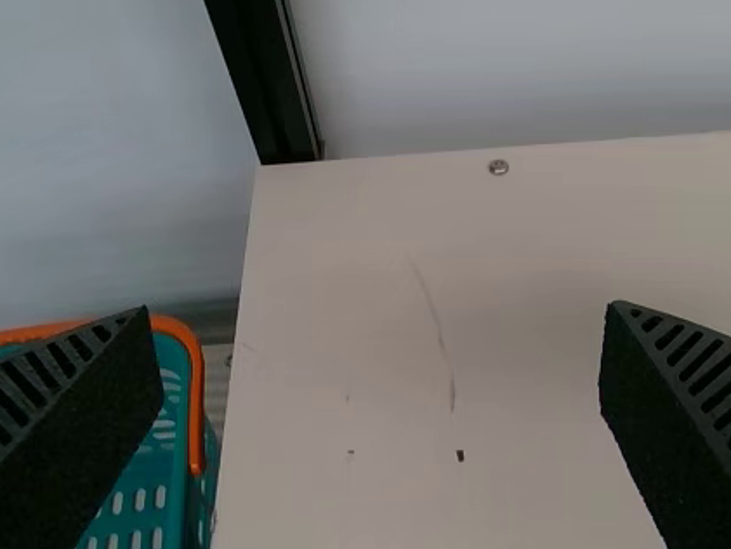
> Work out how far point column 223, row 390 is from the camera's viewpoint. Answer in a sentence.
Measured from the camera, point column 223, row 390 is 58.4 centimetres away.
> Roughly how much farther back than point column 429, row 46 is point column 191, row 297? Answer in a sentence.
Behind point column 429, row 46, at a greater camera distance, sits point column 191, row 297, by 22.7 centimetres.
> Please tell me whether point column 132, row 544 or point column 308, row 492 is farther from the camera. Answer in a sentence.
Of point column 132, row 544 and point column 308, row 492, the one with the larger depth is point column 132, row 544.
> Tell me the distance from the camera to point column 544, row 365. Answer in a sentence.
The distance from the camera to point column 544, row 365 is 37.3 centimetres.
> If I drew a straight line from point column 407, row 42 to point column 132, row 544, how long would it be? Answer in a sentence.
The 3D distance between point column 407, row 42 and point column 132, row 544 comes to 45.6 centimetres.
